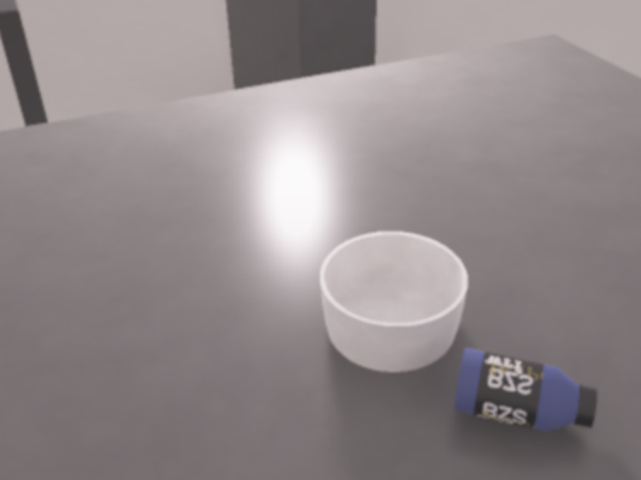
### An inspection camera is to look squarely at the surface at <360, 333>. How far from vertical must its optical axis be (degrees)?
87°.

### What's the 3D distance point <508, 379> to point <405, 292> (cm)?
16.8 cm.

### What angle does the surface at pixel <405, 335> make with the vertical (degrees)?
2°.

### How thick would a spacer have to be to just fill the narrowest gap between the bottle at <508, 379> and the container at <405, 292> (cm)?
2.5 cm.

